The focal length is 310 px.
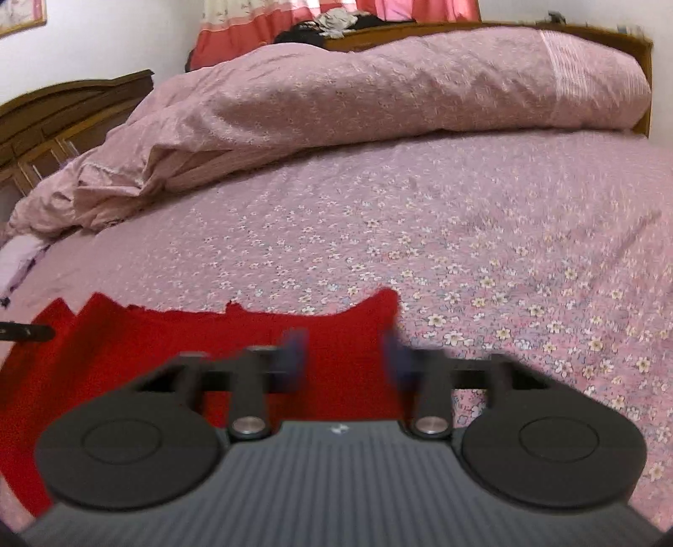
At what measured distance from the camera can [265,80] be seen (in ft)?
1.526

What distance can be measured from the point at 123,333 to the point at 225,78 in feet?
3.122

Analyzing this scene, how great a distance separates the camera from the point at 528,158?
36.2 cm

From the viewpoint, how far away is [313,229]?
13.27 inches

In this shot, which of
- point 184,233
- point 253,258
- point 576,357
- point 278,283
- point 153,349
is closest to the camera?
point 576,357

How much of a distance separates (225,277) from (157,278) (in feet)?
0.373

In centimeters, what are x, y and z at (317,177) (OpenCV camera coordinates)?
(-3.5, -12.1, 45.0)

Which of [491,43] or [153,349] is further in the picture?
[491,43]

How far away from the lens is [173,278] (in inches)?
13.01

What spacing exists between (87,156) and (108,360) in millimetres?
936

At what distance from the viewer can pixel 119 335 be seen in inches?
7.30

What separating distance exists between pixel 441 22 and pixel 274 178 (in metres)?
2.040

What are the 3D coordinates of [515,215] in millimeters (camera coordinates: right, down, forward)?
(171, -44, 271)

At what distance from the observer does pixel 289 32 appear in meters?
1.863

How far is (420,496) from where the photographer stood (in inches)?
1.49

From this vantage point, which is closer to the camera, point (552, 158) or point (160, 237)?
point (552, 158)

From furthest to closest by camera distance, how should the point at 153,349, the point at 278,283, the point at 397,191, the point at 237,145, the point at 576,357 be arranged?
the point at 237,145
the point at 397,191
the point at 278,283
the point at 153,349
the point at 576,357

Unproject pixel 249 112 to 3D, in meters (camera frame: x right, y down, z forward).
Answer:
(-0.156, -0.251, 0.476)

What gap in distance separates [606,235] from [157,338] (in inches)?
15.24

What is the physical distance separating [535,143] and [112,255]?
72.2cm

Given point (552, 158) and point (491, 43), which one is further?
point (491, 43)

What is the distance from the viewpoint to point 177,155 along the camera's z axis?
50.4 cm

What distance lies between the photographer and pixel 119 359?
6.79 inches
